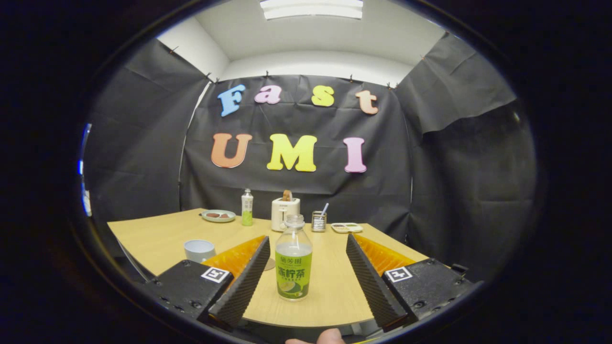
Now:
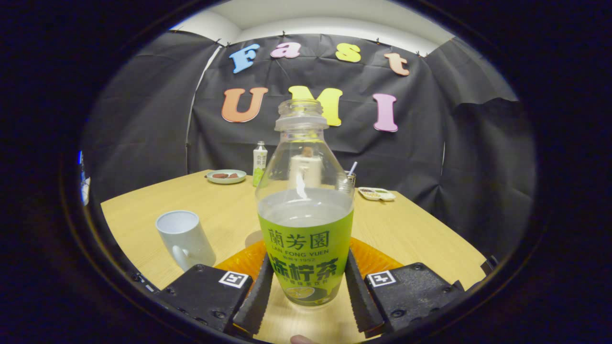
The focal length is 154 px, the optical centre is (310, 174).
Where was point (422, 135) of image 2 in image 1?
[390, 171]
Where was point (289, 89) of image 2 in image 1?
[271, 136]
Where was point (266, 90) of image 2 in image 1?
[250, 137]
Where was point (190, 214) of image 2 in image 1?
[206, 242]
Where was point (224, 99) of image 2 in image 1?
[213, 143]
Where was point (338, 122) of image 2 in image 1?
[313, 168]
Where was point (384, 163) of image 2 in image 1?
[356, 200]
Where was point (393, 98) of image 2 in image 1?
[361, 140]
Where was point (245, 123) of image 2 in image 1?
[232, 169]
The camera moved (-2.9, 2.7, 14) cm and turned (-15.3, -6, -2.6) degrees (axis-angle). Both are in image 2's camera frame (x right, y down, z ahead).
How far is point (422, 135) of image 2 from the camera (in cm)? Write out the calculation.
Match in image 1: (390, 171)
Lens distortion: too large to triangulate
Depth by eye ≈ 71.9 cm
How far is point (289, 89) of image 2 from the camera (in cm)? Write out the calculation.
Match in image 1: (271, 136)
Lens distortion: too large to triangulate
Depth by eye ≈ 80.1 cm
